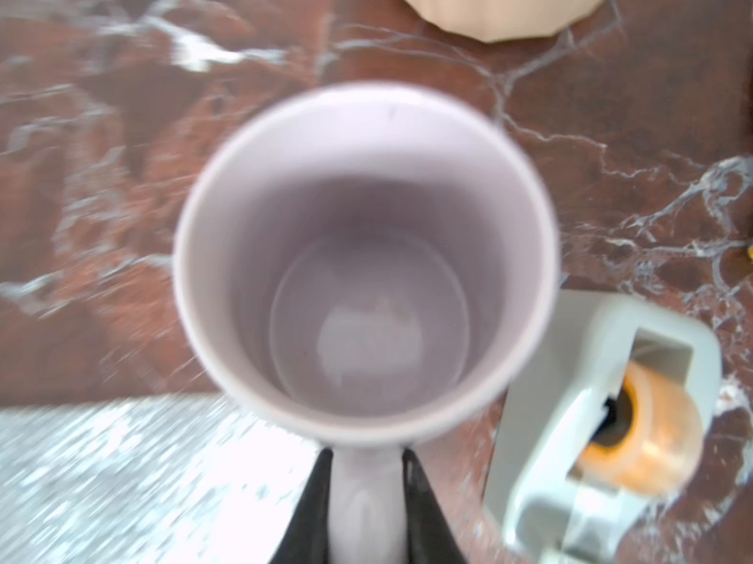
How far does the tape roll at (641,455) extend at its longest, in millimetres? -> Roughly 42mm.
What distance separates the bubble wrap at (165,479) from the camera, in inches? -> About 6.9in.
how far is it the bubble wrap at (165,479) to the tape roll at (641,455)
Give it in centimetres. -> About 22.1cm apart.
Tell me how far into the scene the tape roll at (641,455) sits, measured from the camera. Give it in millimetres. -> Maybe 117mm.
